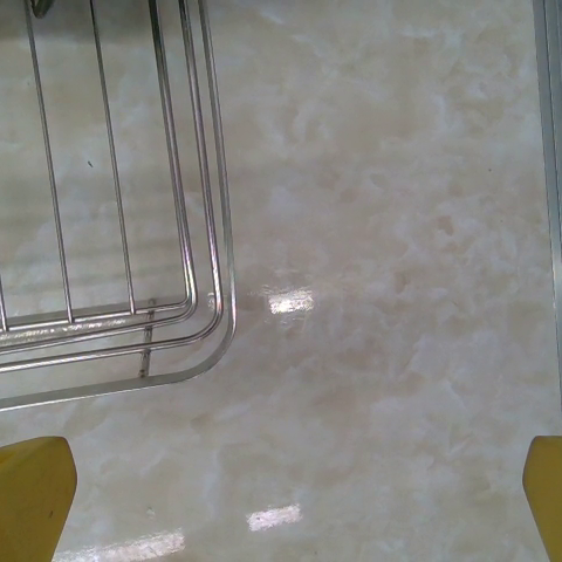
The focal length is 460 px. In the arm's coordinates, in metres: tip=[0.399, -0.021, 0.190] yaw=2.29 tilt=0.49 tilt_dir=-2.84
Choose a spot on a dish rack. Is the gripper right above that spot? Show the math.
Dish rack: at (56, 328)
Going straight down, the gripper lands at: (233, 344)
Error right in the image: about -0.094 m
Error up in the image: about 0.012 m
Image right, in the arm's axes = (cos(yaw), sin(yaw)) = (cos(2.29), sin(2.29)) = (-0.659, 0.752)
Image up, in the arm's axes = (-sin(yaw), cos(yaw)) = (-0.752, -0.659)
Move = error right * image right + error up * image up = -0.094 * (-0.659, 0.752) + 0.012 * (-0.752, -0.659) = (0.053, -0.079) m
Goal = tip + move = (0.399, -0.021) + (0.053, -0.079) = (0.452, -0.100) m
Distance to move = sqrt(0.053^2 + (-0.079)^2) = 0.095 m
Lined up (within 0.02 m)? 0.095 >= 0.02, so no
